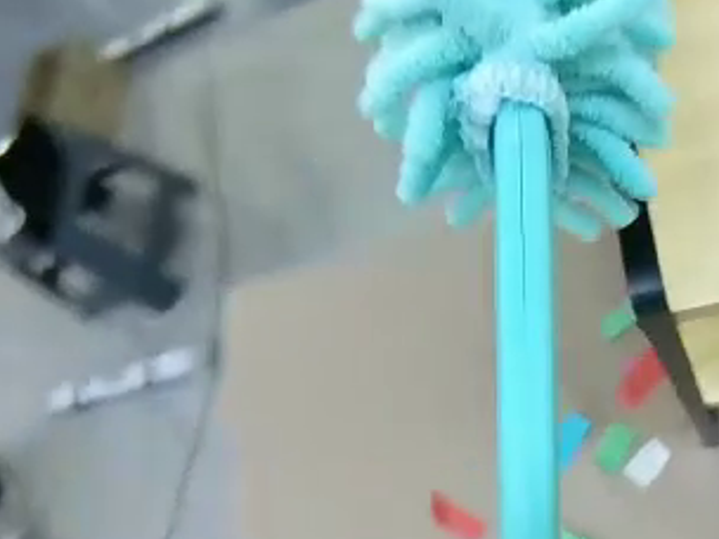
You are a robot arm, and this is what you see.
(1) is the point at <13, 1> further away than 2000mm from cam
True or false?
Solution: true
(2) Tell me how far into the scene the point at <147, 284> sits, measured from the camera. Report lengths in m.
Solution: 1.908m.
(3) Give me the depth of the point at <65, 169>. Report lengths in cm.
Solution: The camera is 170.7cm from the point at <65, 169>.
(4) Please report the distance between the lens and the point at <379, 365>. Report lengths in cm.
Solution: Its depth is about 67.5cm.
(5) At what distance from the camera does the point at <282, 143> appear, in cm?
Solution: It's about 195.5cm away.
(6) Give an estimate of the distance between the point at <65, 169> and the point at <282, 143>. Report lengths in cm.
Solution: About 50.2cm, straight-line.
